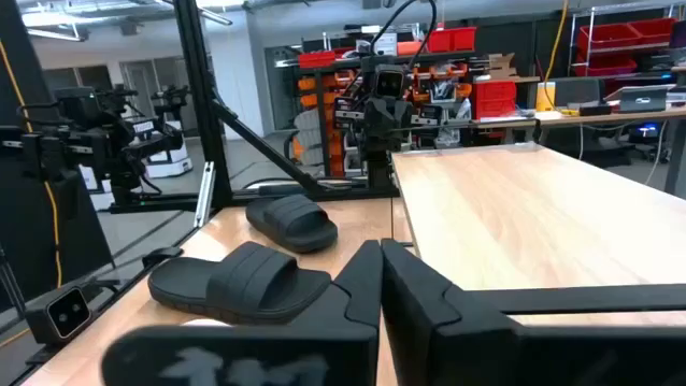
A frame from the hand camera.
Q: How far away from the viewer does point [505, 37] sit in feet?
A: 16.1ft.
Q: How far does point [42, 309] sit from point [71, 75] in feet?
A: 17.2ft.
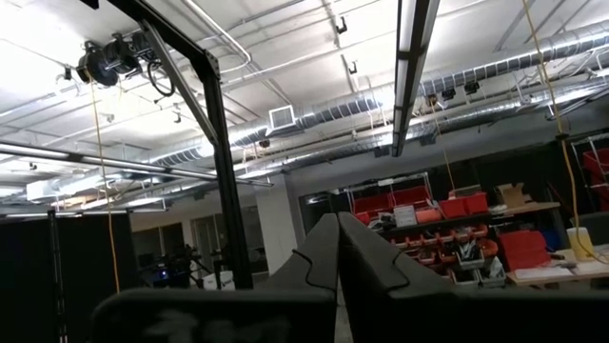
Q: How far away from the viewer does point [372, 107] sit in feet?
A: 12.9ft.
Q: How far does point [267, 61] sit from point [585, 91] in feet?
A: 15.0ft.
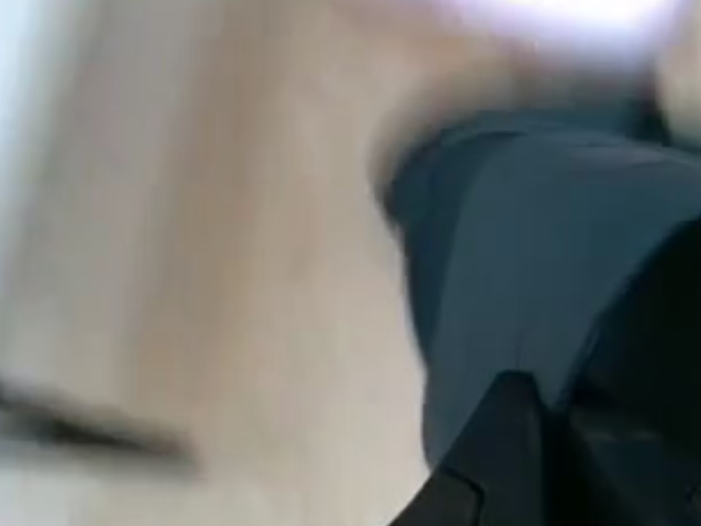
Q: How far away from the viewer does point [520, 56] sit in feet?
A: 1.3ft.
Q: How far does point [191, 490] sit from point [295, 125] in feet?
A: 0.7ft.
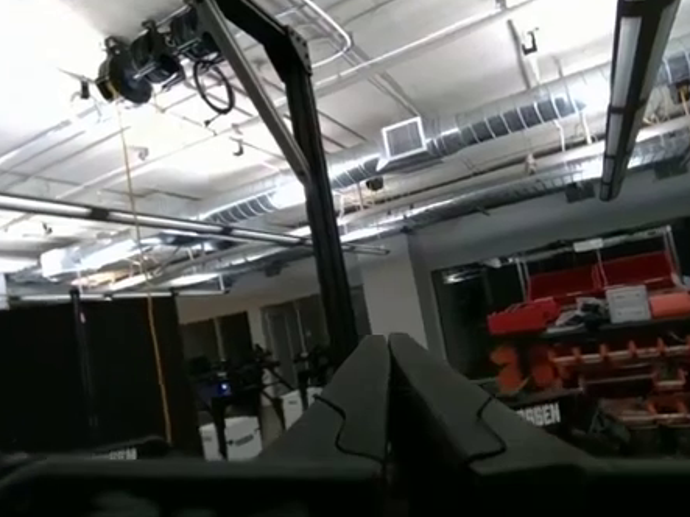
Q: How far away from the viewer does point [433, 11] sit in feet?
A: 9.4ft.
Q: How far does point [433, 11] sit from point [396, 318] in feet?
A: 10.3ft.
